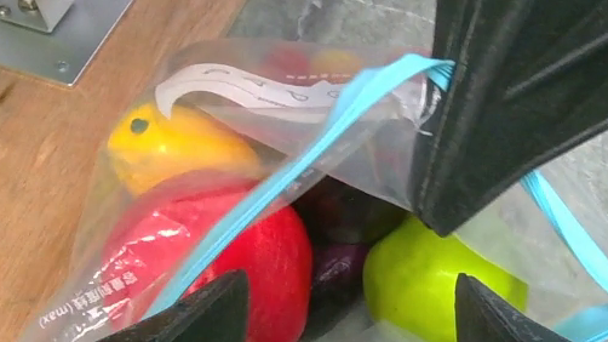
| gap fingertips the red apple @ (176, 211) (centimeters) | 7.4 |
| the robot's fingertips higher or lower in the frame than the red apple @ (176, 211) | lower |
